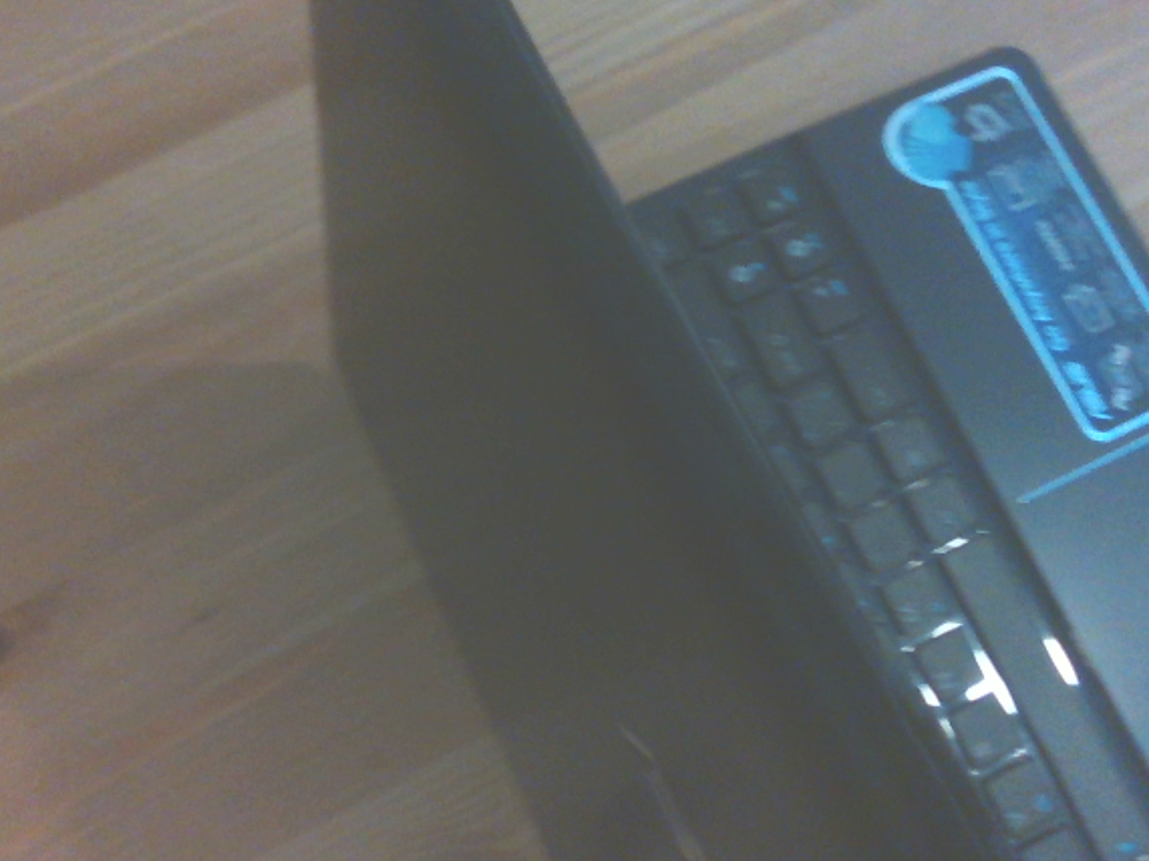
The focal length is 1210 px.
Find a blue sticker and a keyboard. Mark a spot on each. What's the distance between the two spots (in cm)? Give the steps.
Blue sticker: pixel (1039, 212), depth ≈ 35.3 cm
Keyboard: pixel (868, 495), depth ≈ 33.5 cm
Difference across the image ≈ 9.8 cm
Depth difference = 35.3 − 33.5 = 1.8 cm
Distance = √(difference across the image² + depth difference²) = √(9.8² + 1.8²) = 10.0 cm
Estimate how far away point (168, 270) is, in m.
0.36
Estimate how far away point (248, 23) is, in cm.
37.8
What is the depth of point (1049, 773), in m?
0.32
